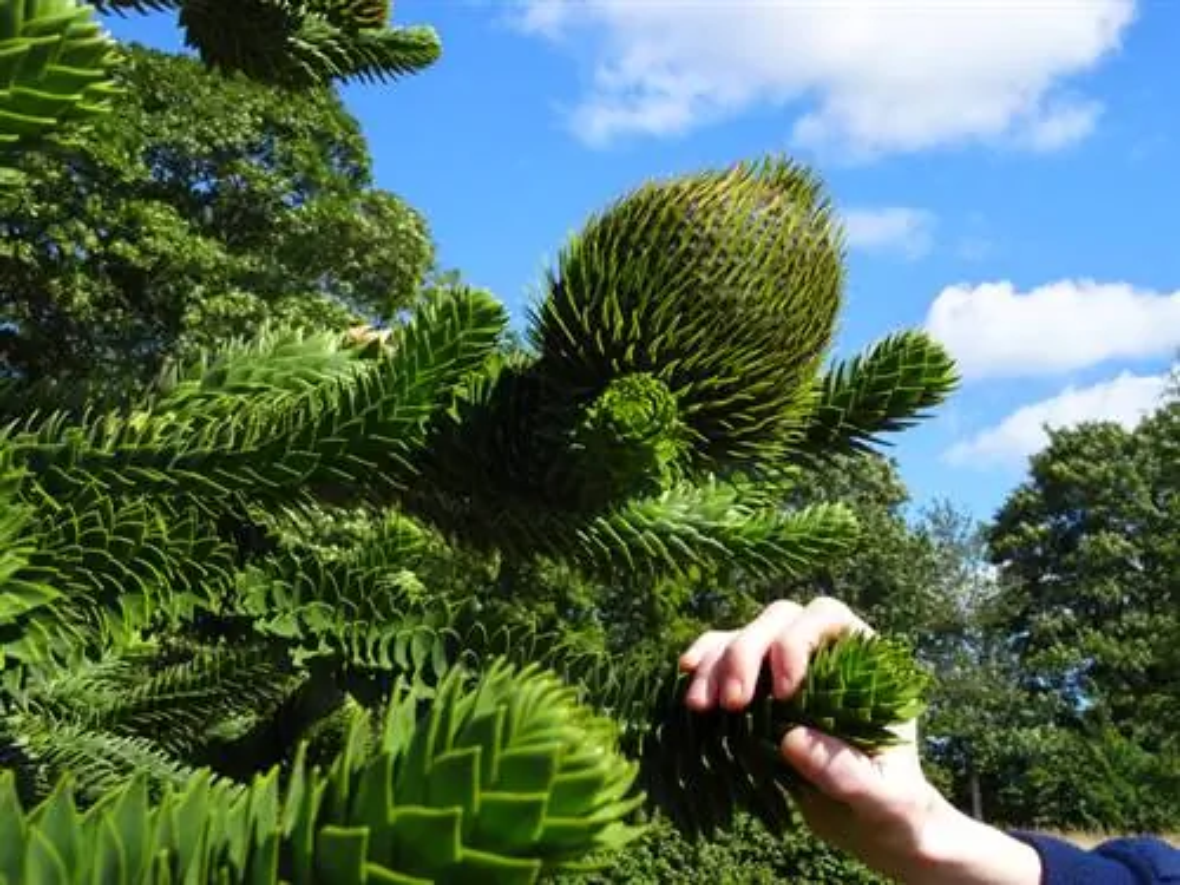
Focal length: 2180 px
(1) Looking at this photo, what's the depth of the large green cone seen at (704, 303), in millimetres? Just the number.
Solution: 1057
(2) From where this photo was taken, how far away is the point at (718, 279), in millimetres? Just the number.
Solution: 1055
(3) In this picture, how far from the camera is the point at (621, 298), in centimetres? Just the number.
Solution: 106.8
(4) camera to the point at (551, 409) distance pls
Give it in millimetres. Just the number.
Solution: 1104
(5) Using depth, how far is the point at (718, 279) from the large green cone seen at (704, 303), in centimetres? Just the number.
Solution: 1.3
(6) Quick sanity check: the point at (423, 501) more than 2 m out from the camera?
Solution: no
